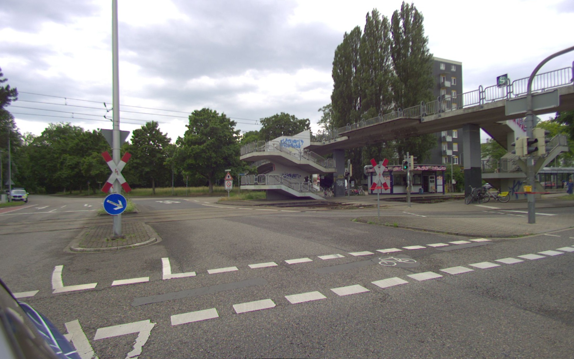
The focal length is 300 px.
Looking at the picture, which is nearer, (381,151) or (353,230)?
(353,230)

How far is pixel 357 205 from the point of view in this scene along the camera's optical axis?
76.9 feet

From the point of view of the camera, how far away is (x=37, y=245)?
809cm

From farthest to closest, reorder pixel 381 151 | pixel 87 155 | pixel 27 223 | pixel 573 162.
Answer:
pixel 573 162
pixel 87 155
pixel 381 151
pixel 27 223

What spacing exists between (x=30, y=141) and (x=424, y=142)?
96594 millimetres

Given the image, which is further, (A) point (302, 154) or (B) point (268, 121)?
(B) point (268, 121)

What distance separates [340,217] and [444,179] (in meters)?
25.9

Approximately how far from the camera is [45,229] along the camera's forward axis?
12.6m

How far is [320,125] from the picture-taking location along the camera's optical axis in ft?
258

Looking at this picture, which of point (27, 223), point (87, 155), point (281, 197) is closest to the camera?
point (27, 223)

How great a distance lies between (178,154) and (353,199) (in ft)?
88.1

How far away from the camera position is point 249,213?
57.8 feet

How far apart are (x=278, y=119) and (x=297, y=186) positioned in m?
29.4

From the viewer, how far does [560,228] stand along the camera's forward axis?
8834 millimetres

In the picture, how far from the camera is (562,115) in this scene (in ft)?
88.8

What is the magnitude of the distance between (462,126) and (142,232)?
19940 mm

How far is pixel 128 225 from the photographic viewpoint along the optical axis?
39.3 feet

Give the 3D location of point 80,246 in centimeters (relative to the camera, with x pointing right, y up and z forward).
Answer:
(-499, -163, 737)

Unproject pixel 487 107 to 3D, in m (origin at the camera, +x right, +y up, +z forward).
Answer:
(11.75, 3.97, 17.12)

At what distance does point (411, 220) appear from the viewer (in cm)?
1083

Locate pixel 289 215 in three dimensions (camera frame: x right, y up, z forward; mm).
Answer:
(341, -1868, 15415)

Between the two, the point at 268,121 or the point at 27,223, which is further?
the point at 268,121

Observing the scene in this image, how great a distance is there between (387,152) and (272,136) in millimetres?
21568
